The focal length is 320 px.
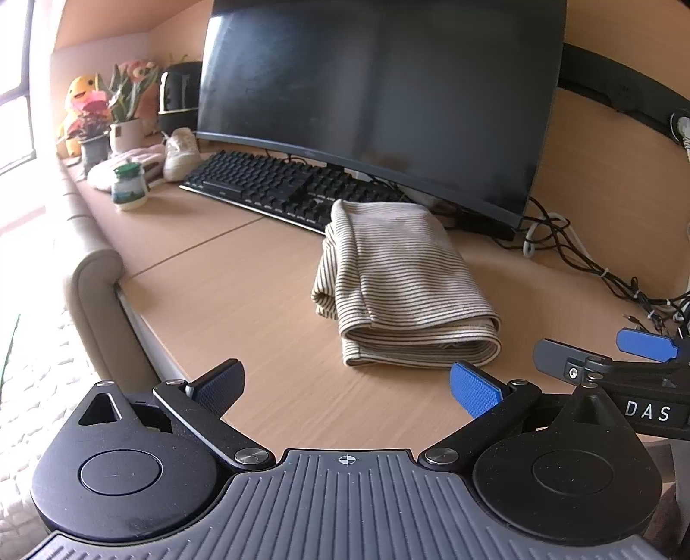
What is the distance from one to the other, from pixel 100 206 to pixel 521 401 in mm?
730

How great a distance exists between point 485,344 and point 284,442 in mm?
205

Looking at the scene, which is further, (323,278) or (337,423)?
(323,278)

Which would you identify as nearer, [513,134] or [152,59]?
[513,134]

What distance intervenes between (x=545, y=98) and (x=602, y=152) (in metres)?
0.216

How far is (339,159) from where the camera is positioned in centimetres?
48.2

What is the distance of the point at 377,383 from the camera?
10.77 inches

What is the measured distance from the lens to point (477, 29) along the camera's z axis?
0.926 ft

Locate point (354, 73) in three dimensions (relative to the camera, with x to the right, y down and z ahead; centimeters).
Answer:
(1.7, -30.6, 40.3)

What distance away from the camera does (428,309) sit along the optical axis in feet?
0.953

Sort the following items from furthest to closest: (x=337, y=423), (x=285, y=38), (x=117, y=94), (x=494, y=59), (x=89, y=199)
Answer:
(x=117, y=94)
(x=89, y=199)
(x=285, y=38)
(x=494, y=59)
(x=337, y=423)

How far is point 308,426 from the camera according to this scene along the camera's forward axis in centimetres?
23.5

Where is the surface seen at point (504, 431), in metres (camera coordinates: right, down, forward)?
(0.043, 0.040, 0.072)

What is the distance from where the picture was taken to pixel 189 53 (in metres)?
0.821

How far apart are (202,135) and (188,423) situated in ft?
2.413

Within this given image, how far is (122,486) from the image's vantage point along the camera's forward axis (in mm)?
43

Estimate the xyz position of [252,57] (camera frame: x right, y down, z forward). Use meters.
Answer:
(-0.171, -0.425, 0.488)

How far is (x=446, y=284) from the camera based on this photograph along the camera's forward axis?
0.305m

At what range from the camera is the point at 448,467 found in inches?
2.31

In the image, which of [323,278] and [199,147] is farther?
[199,147]

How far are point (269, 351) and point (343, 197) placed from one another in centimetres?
27.9

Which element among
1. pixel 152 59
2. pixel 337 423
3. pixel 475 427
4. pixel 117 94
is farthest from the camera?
pixel 152 59

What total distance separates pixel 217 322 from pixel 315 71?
1.326 feet
